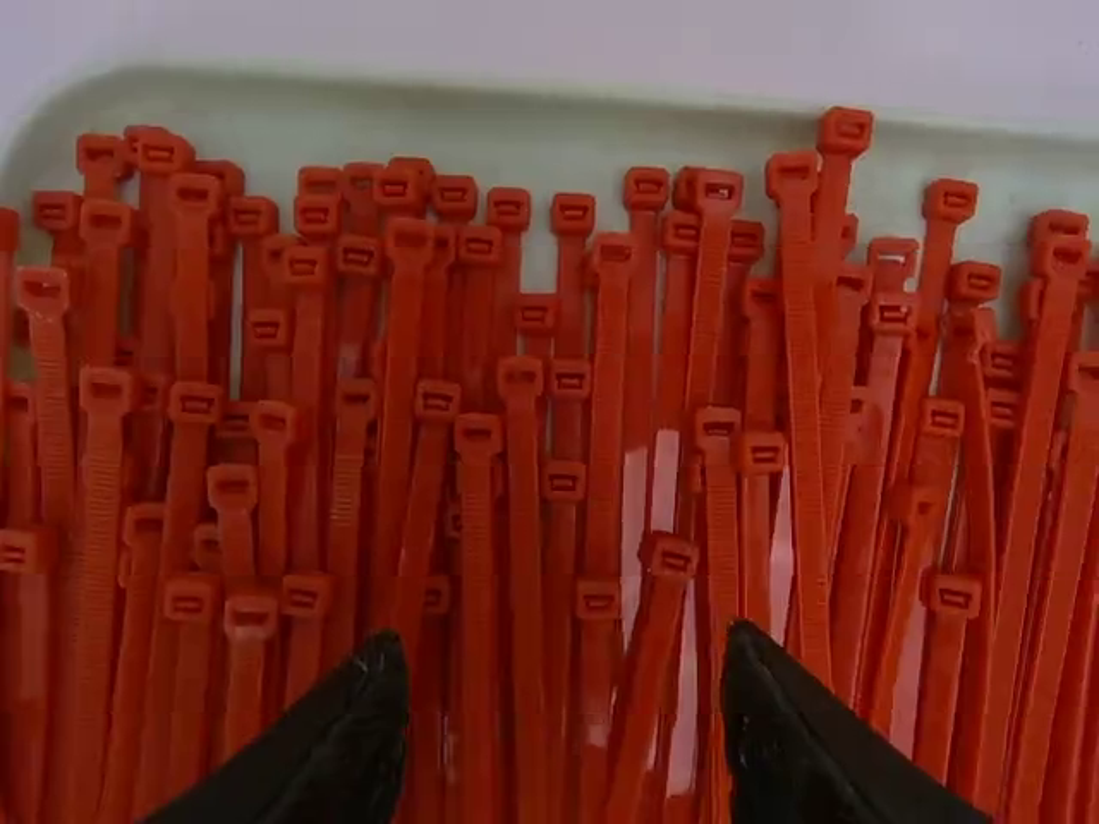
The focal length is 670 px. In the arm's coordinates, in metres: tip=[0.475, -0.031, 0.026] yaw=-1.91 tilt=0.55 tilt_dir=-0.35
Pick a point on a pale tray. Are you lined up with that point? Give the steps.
Pale tray: pixel (517, 121)
Spot straight below the gripper: (566, 607)
Error right in the picture ≈ -0.010 m
Error up in the picture ≈ 0.103 m
Picture right, in the arm's axes = (cos(yaw), sin(yaw)) = (cos(-1.91), sin(-1.91)) = (-0.333, -0.943)
Picture up, in the arm's axes = (-sin(yaw), cos(yaw)) = (0.943, -0.333)
Move = error right · picture right + error up · picture up = -0.010 · (-0.333, -0.943) + 0.103 · (0.943, -0.333) = (0.100, -0.025) m
Goal = tip + move = (0.475, -0.031) + (0.100, -0.025) = (0.575, -0.056) m
Distance to move = √(0.100² + (-0.025)²) = 0.103 m
Lined up (within 0.02 m)? 0.103 ≥ 0.02, so no
